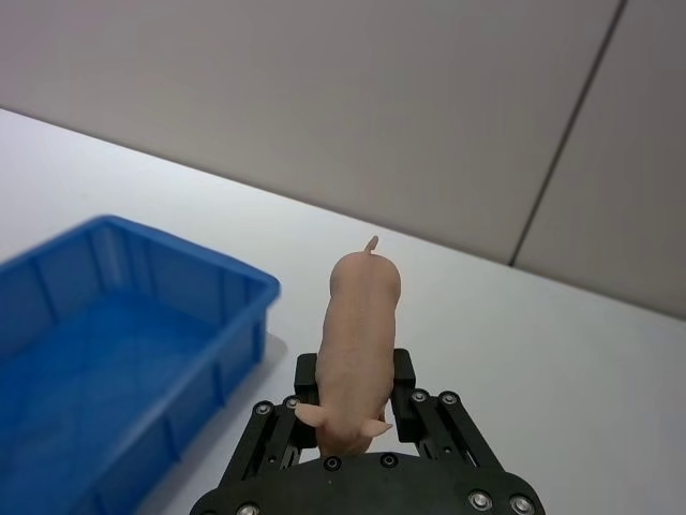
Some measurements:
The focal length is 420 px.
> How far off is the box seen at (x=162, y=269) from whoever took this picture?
0.354 meters
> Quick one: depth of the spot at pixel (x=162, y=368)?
0.321 meters
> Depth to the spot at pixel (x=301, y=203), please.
0.563 meters
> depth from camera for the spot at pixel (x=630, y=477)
0.293 meters
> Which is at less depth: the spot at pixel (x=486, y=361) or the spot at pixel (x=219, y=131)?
the spot at pixel (x=486, y=361)
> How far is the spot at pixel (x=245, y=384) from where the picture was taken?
0.319 meters
